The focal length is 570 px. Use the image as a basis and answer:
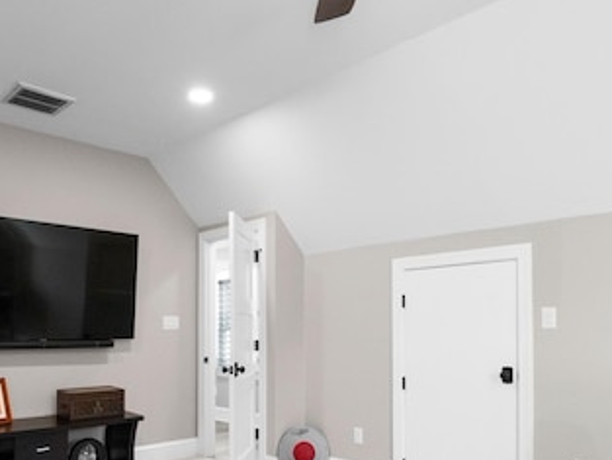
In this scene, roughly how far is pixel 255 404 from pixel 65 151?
2.71 meters

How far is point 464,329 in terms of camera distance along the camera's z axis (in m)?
4.05

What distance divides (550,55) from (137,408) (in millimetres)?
4132

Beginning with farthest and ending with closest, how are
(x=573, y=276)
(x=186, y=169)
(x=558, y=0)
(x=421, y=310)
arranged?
(x=186, y=169) > (x=421, y=310) > (x=573, y=276) > (x=558, y=0)

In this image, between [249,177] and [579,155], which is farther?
[249,177]

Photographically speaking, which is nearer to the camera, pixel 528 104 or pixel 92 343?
pixel 528 104

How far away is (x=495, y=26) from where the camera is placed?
3.16 m

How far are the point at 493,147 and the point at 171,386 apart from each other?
3491 mm

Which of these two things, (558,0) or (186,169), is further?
(186,169)

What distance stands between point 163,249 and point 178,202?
1.69 ft

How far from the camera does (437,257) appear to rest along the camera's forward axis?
4278 mm

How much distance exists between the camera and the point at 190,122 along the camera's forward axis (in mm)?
4552

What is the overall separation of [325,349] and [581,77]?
278 centimetres

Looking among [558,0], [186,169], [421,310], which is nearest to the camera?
[558,0]

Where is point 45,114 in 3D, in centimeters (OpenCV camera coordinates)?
(-198, -85, 432)

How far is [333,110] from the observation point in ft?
13.3

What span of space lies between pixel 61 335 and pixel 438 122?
3.26 meters

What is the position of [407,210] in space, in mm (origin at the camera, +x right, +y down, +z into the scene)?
(728, -118, 4299)

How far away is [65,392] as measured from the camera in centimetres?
422

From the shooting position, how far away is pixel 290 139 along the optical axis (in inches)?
174

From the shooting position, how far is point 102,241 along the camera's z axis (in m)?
4.80

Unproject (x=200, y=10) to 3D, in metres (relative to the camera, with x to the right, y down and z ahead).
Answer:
(-0.55, -1.09, 3.03)

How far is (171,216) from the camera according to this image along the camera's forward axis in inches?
218
